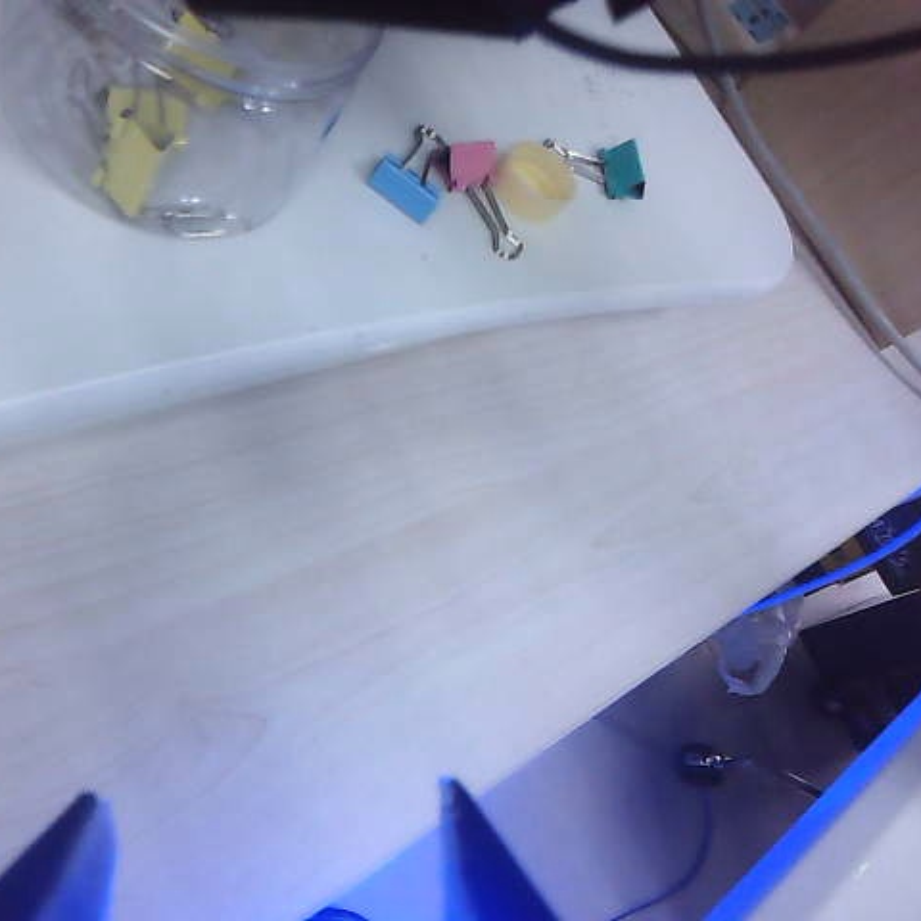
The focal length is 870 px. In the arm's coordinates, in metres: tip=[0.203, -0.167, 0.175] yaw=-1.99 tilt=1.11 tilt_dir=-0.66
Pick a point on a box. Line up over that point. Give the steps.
Box: at (58, 98)
Going straight down, the gripper lands at: (25, 915)
Error right in the image ~ -0.047 m, ignoring height (the point only appears right of the landing spot because of the viewpoint)
Error up in the image ~ 0.214 m
Image right, in the arm's axes = (cos(yaw), sin(yaw)) = (cos(-1.99), sin(-1.99)) = (-0.407, -0.913)
Image up, in the arm's axes = (-sin(yaw), cos(yaw)) = (0.913, -0.407)
Move = error right * image right + error up * image up = -0.047 * (-0.407, -0.913) + 0.214 * (0.913, -0.407) = (0.215, -0.044) m
Target = tip + move = (0.203, -0.167) + (0.215, -0.044) = (0.418, -0.211) m
Distance to move = sqrt(0.215**2 + (-0.044)**2) = 0.219 m
Already lined up (within 0.02 m)? 0.219 >= 0.02, so no
